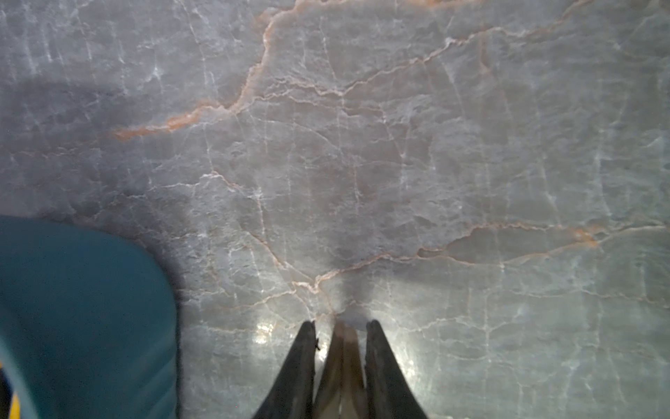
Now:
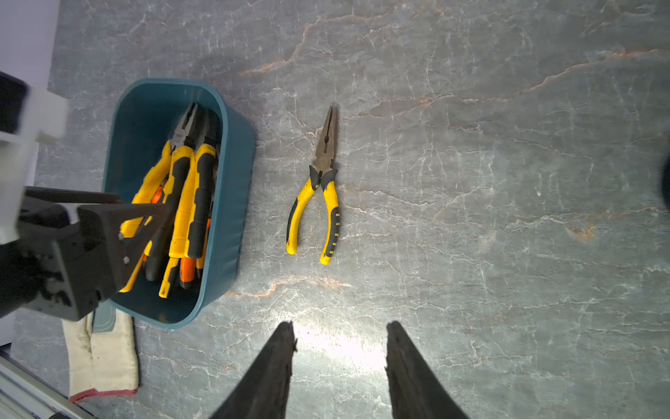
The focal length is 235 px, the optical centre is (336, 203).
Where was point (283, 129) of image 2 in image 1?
[237, 270]
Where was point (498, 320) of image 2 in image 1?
out of view
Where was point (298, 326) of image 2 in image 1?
out of view
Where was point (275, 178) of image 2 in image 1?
[233, 370]
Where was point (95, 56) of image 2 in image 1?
out of view
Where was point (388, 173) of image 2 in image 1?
[488, 387]
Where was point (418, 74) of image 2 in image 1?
[571, 168]
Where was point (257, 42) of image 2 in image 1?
[145, 52]
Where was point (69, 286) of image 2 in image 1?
out of view
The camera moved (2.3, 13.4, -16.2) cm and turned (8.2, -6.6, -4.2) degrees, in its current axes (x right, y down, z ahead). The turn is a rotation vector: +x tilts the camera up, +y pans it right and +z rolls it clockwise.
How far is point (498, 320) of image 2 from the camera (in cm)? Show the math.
Same point in image 1: out of view, so can't triangulate
Depth by eye ≈ 22.3 cm
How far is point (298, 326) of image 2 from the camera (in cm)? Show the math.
Same point in image 1: out of view, so can't triangulate
Depth by eye ≈ 27.7 cm
